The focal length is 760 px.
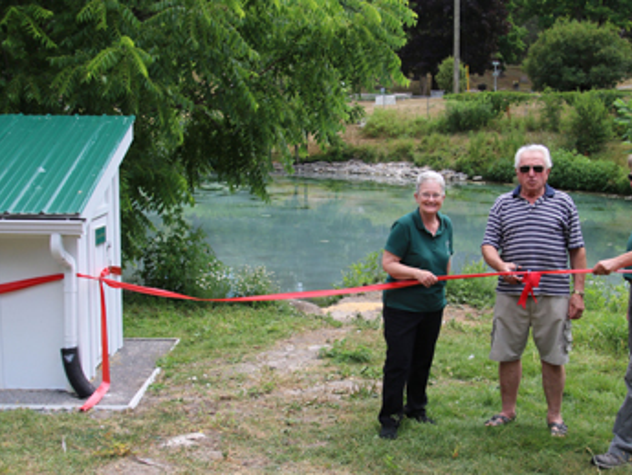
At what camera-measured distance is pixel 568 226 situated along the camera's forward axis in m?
4.31

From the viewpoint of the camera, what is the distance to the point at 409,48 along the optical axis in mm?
54369

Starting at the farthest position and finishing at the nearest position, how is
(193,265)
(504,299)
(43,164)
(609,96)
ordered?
(609,96) → (193,265) → (43,164) → (504,299)

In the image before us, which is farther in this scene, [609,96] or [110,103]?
[609,96]

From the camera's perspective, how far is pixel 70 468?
12.8 feet

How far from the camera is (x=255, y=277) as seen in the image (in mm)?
10317

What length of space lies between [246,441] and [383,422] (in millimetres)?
813

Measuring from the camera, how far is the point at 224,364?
246 inches

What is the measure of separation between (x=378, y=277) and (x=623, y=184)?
1816 cm

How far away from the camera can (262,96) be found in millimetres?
9068

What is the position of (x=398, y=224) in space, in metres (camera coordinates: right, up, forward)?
(0.47, 0.07, 4.36)

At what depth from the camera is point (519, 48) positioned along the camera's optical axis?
59.8 meters

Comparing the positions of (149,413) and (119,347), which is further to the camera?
(119,347)

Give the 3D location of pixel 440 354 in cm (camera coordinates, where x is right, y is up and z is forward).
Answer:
(108, -102, 657)

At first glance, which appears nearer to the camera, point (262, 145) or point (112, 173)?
point (112, 173)

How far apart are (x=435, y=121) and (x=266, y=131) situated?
2868cm

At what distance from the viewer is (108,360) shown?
5892 millimetres

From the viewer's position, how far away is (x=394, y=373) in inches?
173

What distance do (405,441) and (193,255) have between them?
5.93 meters

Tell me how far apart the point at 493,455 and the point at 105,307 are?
2.94m

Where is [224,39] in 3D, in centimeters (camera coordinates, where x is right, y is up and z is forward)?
(-97, 208, 797)

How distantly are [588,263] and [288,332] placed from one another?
9.79m

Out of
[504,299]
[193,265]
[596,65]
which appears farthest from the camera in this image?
[596,65]
